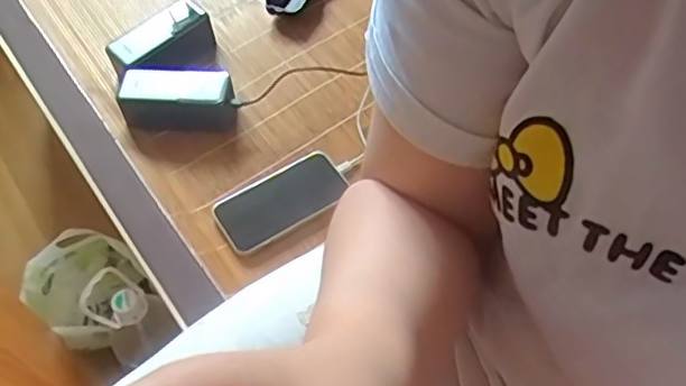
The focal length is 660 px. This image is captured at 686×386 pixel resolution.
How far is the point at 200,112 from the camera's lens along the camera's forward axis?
0.804 metres

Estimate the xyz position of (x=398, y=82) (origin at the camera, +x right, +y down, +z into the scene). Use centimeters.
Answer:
(2.9, -5.7, 34.5)

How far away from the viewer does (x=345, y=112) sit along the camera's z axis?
796 mm

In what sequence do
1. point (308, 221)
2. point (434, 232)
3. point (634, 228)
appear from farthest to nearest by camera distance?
point (308, 221)
point (434, 232)
point (634, 228)

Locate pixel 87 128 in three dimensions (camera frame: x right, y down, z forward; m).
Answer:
(-0.295, -0.075, 0.766)

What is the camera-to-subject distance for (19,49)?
0.790 meters

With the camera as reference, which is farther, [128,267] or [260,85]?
[128,267]

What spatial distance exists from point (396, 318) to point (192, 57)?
2.164 ft

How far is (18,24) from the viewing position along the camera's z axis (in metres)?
0.814

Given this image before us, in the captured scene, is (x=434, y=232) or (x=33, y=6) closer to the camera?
(x=434, y=232)

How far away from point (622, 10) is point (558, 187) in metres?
0.086

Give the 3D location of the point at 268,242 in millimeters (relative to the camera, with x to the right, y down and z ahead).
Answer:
(-80, 53, 708)

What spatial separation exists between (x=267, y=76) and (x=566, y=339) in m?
0.575

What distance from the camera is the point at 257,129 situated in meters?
0.796

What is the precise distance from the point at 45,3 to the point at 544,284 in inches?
32.11

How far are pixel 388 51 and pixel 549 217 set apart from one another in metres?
0.118

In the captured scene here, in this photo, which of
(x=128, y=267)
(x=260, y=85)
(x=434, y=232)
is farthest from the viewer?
(x=128, y=267)

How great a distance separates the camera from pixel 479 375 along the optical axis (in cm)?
45.4

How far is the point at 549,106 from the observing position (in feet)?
0.924

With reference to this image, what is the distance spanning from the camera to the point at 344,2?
0.889 m

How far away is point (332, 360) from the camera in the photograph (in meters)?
0.215

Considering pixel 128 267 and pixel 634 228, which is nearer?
pixel 634 228

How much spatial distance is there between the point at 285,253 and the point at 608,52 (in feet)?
1.634
